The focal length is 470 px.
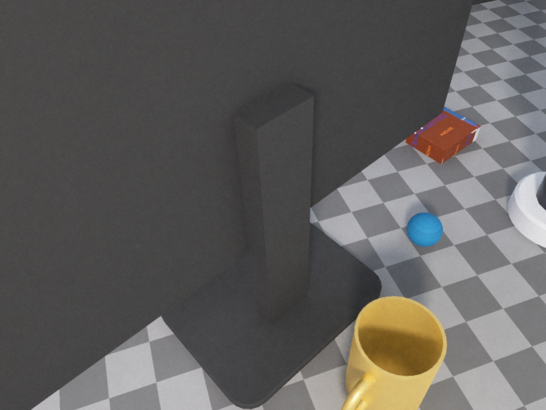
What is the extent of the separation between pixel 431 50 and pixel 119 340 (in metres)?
0.41

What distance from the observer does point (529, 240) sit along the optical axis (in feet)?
1.95

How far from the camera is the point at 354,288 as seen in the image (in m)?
0.54

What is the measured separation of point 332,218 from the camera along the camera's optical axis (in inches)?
24.85

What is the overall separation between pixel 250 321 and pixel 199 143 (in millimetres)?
260

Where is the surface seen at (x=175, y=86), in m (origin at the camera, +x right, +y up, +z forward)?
(-0.059, 0.072, 0.285)

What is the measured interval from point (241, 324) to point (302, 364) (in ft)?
0.26

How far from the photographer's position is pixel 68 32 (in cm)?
22.5

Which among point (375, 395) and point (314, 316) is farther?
point (314, 316)

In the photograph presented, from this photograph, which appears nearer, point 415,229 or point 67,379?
point 67,379

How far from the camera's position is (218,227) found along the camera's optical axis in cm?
39.4

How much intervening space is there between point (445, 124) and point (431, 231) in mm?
225

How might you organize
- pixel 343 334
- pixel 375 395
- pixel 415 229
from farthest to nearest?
pixel 415 229 → pixel 343 334 → pixel 375 395

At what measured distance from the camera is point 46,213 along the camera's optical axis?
10.69 inches

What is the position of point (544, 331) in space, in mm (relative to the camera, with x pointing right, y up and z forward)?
(294, -137, 510)

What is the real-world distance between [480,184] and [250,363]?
410mm

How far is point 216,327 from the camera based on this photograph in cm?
51.6

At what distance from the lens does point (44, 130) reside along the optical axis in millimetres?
244

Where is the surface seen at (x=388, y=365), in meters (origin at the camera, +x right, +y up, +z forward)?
(0.119, -0.166, 0.486)

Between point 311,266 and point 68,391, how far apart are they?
29.4 cm

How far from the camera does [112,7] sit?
233 mm

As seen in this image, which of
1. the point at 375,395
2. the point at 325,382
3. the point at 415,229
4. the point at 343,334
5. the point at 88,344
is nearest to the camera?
the point at 88,344
